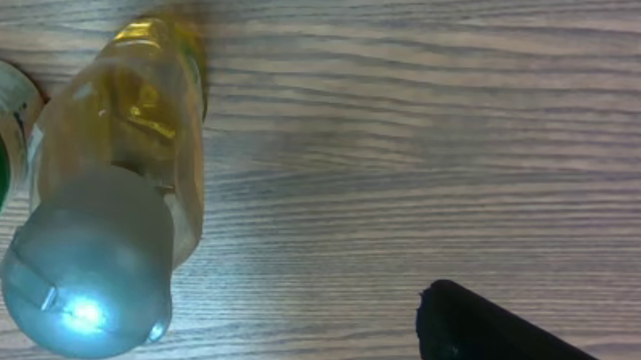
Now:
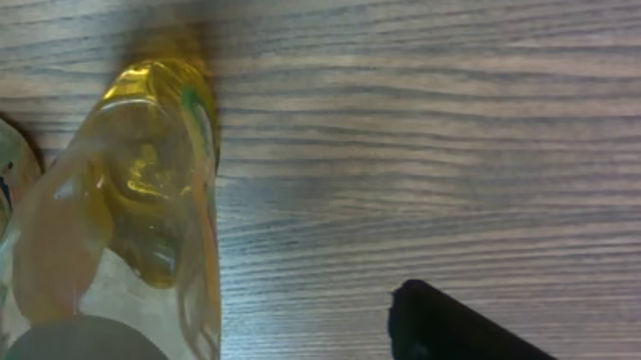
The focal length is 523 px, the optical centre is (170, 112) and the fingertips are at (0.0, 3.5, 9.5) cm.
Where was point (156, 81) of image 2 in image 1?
[157, 30]
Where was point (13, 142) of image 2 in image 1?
[26, 88]
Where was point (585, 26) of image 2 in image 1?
[523, 9]
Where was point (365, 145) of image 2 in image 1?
[334, 105]
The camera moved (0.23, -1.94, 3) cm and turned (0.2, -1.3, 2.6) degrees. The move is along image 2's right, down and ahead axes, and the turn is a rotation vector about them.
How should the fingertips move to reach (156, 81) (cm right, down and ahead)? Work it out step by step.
In image 1: (157, 30)
Lens distortion: small
Corrected for the turn = (157, 30) rotated by (-0.2, 1.3, -2.6) degrees = (165, 32)
Parallax in y = 32 - 81 = -49 px
Pixels from centre = 32 - 112 = -80 px
Depth = (focal length · move down - pixels from centre · move ahead) / parallax = (523 · (-1.94) - (-80) · 3) / (-49) = (-1014.62 - (-240)) / (-49) = -774.62 / (-49) = 15.8 cm
Right of the camera = (x - centre x) · depth / focal length = (156 - 170) · 15.8 / 523 = -0.4 cm
Down from the camera = (y - centre y) · depth / focal length = (81 - 112) · 15.8 / 523 = -0.9 cm
Offset = (right, down, depth) - fingertips = (-0.4, -0.9, 15.8) - (0.0, 3.5, 9.5) = (-0.4, -4.4, 6.3) cm
Between the fingers? no
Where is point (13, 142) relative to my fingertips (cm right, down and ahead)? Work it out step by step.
In image 1: (26, 88)
Lens distortion: small
Corrected for the turn = (26, 88) rotated by (-0.2, 1.3, -2.6) degrees = (38, 96)
Parallax in y = 96 - 142 = -46 px
Pixels from centre = 96 - 112 = -16 px
Depth = (focal length · move down - pixels from centre · move ahead) / parallax = (523 · (-1.94) - (-16) · 3) / (-46) = (-1014.62 - (-48)) / (-46) = -966.62 / (-46) = 21.0 cm
Right of the camera = (x - centre x) · depth / focal length = (13 - 170) · 21.0 / 523 = -6.3 cm
Down from the camera = (y - centre y) · depth / focal length = (142 - 112) · 21.0 / 523 = 1.2 cm
Offset = (right, down, depth) - fingertips = (-6.3, 1.2, 21.0) - (0.0, 3.5, 9.5) = (-6.3, -2.3, 11.5) cm
Between the fingers? no
